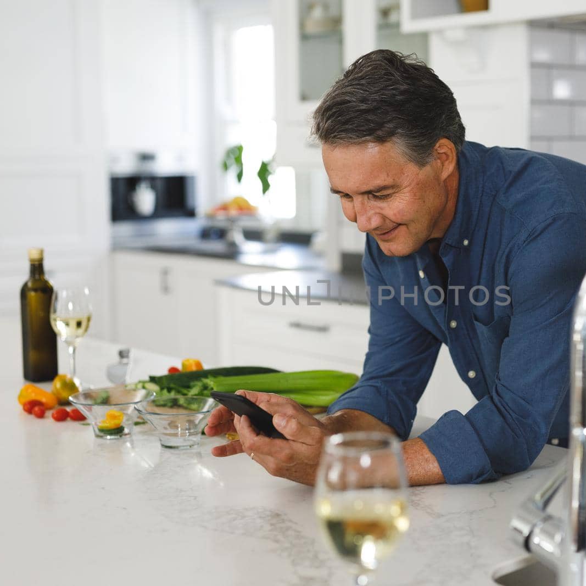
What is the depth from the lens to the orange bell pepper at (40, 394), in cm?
191.6
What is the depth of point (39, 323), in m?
2.17
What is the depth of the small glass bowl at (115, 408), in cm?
172.7
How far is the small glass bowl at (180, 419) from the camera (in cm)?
165.5
